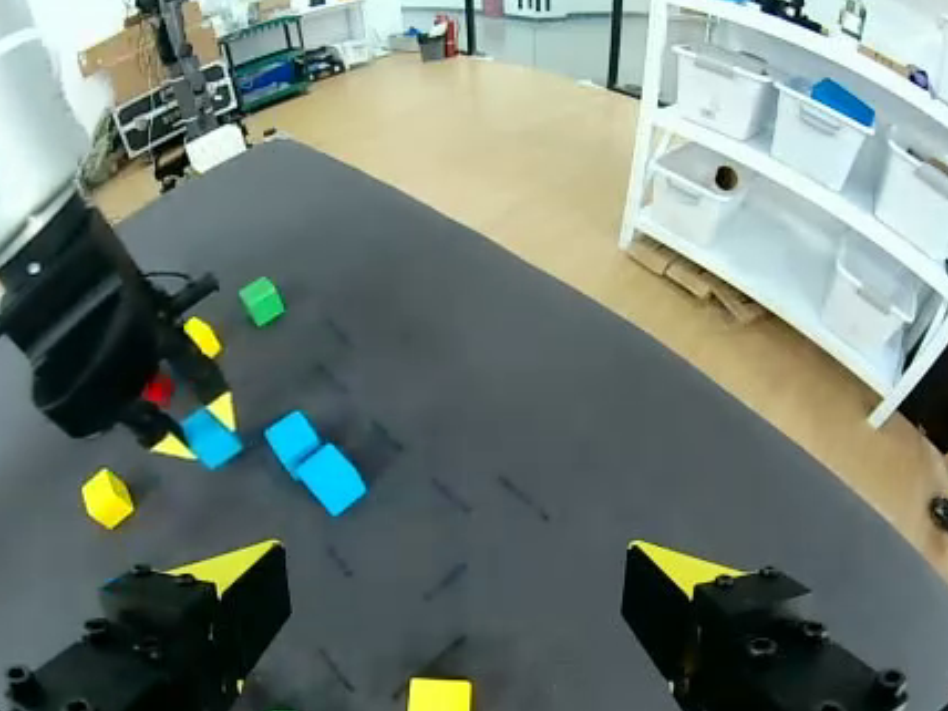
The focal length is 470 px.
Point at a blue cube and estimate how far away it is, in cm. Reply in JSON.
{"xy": [333, 479], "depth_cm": 28.0}
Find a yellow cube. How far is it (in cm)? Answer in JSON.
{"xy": [441, 705], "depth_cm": 19.5}
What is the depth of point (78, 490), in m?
0.304
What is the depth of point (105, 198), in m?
2.257
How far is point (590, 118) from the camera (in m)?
2.356
